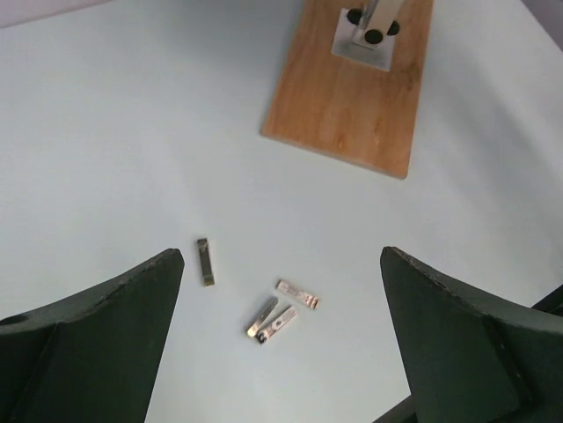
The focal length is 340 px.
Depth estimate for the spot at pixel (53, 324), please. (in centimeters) I'd say 6.9 centimeters.
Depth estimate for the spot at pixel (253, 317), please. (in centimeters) I'd say 42.0 centimeters.
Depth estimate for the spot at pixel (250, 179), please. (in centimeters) I'd say 47.0 centimeters.
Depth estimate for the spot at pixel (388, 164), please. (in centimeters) I'd say 49.9 centimeters.
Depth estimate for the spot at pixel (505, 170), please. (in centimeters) I'd say 54.3 centimeters.
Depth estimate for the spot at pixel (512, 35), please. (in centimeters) I'd say 63.1 centimeters.
